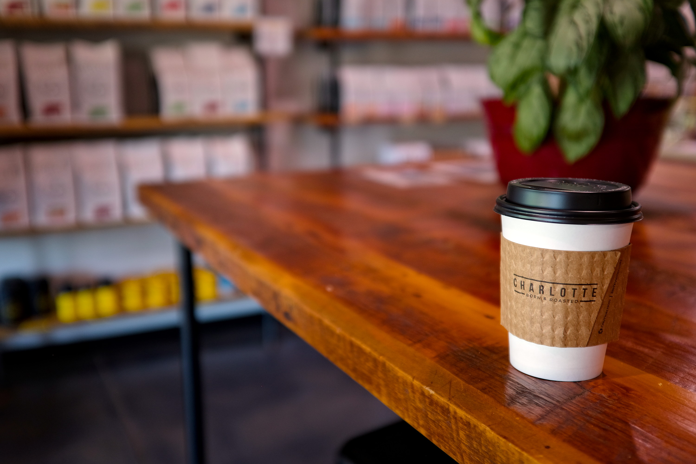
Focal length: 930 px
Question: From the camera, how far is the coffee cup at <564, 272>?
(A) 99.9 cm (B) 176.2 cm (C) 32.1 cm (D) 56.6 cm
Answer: D

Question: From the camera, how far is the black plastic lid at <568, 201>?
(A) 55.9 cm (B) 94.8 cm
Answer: A

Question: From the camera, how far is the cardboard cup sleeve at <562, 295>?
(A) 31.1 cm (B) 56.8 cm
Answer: B

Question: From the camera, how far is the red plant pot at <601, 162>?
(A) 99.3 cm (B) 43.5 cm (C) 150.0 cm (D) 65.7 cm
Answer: A

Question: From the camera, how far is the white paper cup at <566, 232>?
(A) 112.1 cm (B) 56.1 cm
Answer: B

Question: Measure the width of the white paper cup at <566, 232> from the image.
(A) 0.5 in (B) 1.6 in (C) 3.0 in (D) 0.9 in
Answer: C

